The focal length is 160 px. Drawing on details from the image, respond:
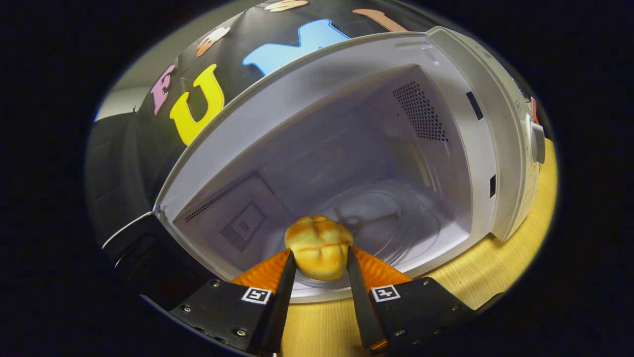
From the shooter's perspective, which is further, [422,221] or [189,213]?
[422,221]

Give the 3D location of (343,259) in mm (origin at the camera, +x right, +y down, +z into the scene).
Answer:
(18, 72, 123)

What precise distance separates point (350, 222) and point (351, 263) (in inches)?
4.41

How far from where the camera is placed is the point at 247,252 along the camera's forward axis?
0.170m

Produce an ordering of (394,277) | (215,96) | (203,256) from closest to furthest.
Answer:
1. (394,277)
2. (203,256)
3. (215,96)

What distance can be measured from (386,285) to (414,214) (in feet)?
0.415

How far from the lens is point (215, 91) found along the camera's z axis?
0.343 metres

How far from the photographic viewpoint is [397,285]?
6.5cm

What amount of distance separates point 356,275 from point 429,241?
91 mm

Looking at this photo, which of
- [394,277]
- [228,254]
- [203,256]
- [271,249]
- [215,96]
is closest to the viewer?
[394,277]

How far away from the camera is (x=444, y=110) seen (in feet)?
0.275

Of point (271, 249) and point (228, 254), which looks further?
point (271, 249)

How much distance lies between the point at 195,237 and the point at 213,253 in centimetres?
2.8

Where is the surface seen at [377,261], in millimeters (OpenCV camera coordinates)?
(42, 66, 106)

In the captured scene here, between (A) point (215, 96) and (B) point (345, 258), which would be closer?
(B) point (345, 258)

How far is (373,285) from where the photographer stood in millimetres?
76

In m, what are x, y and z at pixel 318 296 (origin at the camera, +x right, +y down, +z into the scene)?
(-0.004, 0.145, 0.142)

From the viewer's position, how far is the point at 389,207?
7.97 inches

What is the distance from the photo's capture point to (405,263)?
0.123m

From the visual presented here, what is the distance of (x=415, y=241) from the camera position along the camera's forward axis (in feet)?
0.449

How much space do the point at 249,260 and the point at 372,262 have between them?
0.145m

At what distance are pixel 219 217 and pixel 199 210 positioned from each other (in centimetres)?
2.8

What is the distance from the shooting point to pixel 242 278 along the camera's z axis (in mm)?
80
